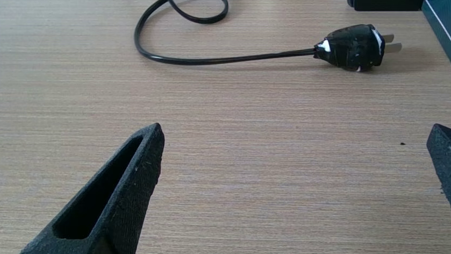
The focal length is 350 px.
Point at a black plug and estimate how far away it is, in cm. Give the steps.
Pixel: (352, 49)
Edge pixels: (315, 47), (401, 47)
Apparent size = 401 - 315 = 86 px
Actual size ≈ 5.9 cm
Depth = focal length · actual size / apparent size = 350 · 5.9 / 86 = 24.0 cm
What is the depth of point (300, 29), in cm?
28.3
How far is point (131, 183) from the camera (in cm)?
8.8
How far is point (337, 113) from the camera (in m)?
0.208
